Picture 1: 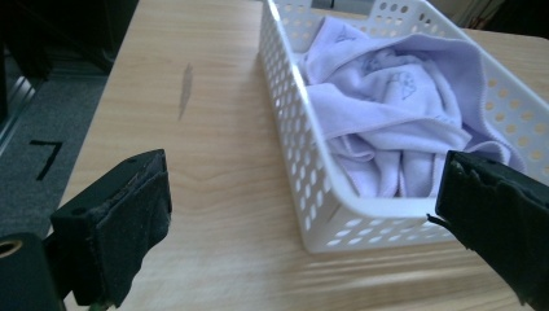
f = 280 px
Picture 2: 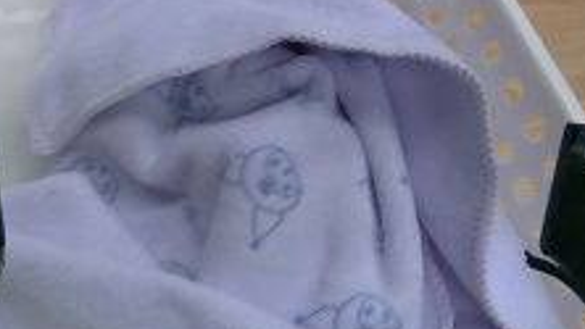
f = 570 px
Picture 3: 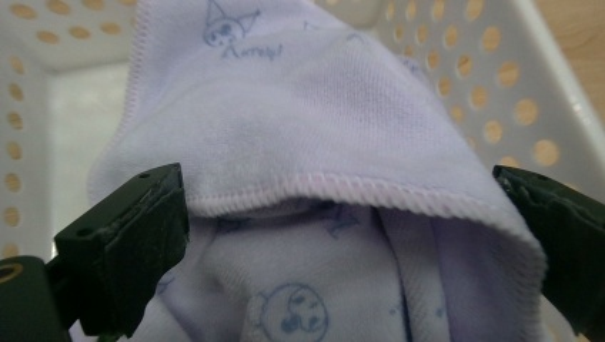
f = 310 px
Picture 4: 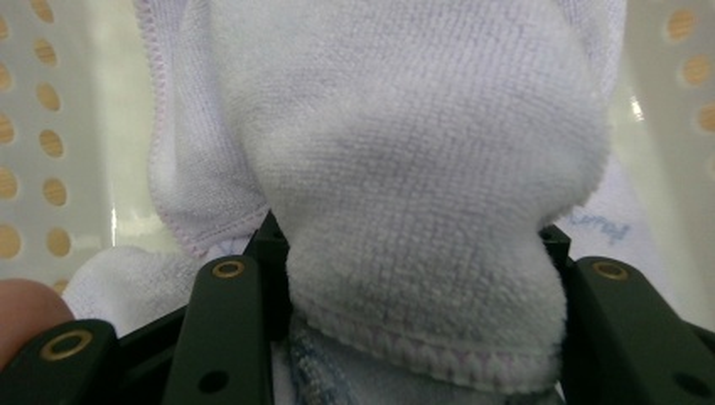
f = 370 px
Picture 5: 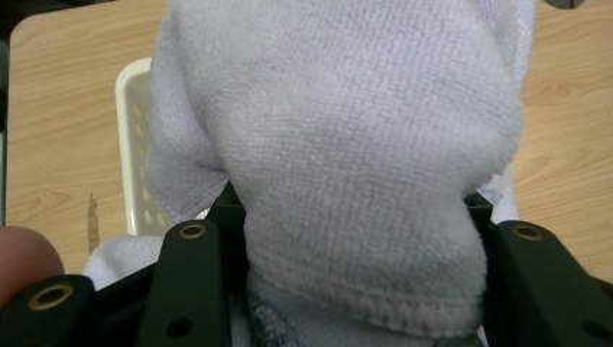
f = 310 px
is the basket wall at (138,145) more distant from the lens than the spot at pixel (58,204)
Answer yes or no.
No.
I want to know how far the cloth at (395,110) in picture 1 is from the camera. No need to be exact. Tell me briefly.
That's 22 centimetres.
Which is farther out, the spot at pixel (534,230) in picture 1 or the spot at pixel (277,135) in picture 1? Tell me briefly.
I'd go with the spot at pixel (277,135) in picture 1.
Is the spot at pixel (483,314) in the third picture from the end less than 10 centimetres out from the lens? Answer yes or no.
Yes.
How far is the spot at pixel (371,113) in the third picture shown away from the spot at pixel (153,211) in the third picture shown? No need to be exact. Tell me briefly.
I'd say 6 centimetres.
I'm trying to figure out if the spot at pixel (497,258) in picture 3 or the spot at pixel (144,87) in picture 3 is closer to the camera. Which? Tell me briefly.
The spot at pixel (497,258) in picture 3 is nearer the lens.
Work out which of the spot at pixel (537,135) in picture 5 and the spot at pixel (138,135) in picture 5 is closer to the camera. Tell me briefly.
The spot at pixel (138,135) in picture 5 is closer to the camera.
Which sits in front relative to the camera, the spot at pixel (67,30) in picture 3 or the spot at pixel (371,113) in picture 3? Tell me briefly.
The spot at pixel (371,113) in picture 3 is closer to the camera.
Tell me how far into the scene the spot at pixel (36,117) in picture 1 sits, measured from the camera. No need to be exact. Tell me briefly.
The spot at pixel (36,117) in picture 1 sits about 100 centimetres away.
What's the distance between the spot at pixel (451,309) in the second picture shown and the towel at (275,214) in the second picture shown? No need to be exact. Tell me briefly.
Estimated: 6 centimetres.
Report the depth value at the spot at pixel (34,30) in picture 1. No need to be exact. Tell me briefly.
That's 106 centimetres.
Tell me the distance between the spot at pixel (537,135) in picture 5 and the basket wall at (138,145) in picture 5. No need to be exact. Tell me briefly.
About 32 centimetres apart.
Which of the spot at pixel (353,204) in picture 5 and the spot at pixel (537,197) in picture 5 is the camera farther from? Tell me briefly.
The spot at pixel (537,197) in picture 5, it's more distant.
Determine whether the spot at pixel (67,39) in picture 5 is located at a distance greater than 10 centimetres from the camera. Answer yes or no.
Yes.
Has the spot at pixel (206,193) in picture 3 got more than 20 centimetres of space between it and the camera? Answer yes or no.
No.
